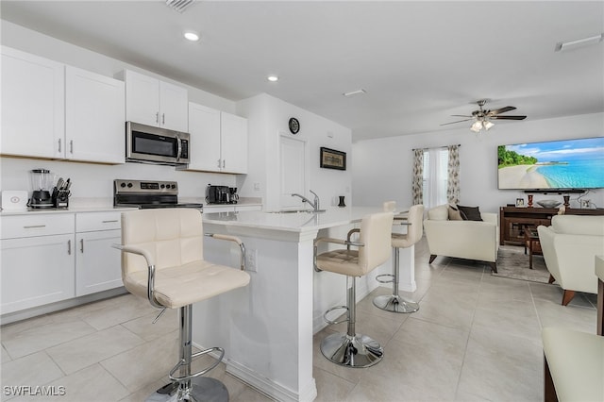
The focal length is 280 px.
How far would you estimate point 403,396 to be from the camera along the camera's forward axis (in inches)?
58.7

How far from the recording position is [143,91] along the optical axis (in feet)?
10.3

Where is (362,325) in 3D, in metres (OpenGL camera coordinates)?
(0.51, -1.04, -2.32)

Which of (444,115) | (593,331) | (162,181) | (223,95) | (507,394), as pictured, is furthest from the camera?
(444,115)

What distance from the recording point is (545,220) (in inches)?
211

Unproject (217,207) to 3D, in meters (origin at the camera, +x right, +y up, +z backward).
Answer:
(-1.18, -0.09, -3.87)

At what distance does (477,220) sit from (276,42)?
428 cm

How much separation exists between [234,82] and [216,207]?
173cm

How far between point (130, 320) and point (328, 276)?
5.76 feet

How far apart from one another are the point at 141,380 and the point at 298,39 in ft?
9.93

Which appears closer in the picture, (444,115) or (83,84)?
(83,84)

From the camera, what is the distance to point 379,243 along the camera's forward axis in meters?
1.74

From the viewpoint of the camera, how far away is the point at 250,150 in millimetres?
4398

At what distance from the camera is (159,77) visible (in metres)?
3.58

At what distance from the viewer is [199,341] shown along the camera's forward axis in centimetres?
193

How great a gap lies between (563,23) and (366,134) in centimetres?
476

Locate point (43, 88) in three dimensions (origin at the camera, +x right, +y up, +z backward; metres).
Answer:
(-2.29, 1.00, -2.46)

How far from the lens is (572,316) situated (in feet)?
8.01

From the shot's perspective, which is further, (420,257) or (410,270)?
(420,257)

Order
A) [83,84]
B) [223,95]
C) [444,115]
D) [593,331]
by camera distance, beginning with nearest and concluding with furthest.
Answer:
[593,331]
[83,84]
[223,95]
[444,115]

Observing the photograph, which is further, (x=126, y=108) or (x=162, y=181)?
(x=162, y=181)

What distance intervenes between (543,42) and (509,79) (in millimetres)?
955

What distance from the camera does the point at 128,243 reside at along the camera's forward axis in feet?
4.50
